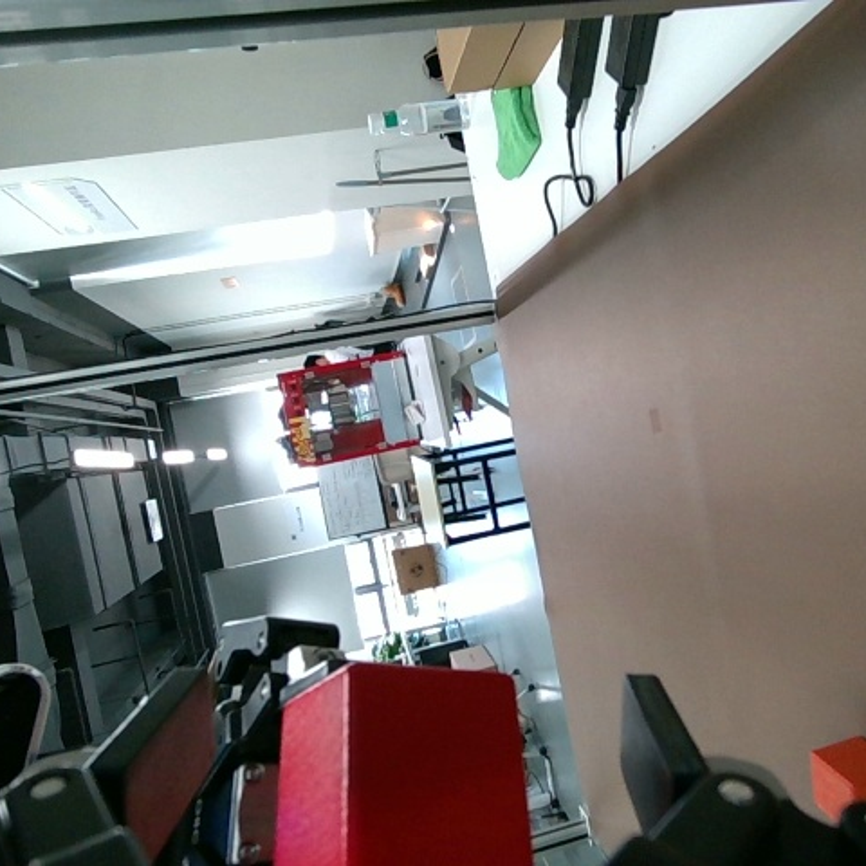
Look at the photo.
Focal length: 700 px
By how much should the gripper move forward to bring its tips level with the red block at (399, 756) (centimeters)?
0.7 cm
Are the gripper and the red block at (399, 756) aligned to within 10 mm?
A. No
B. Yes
A. No
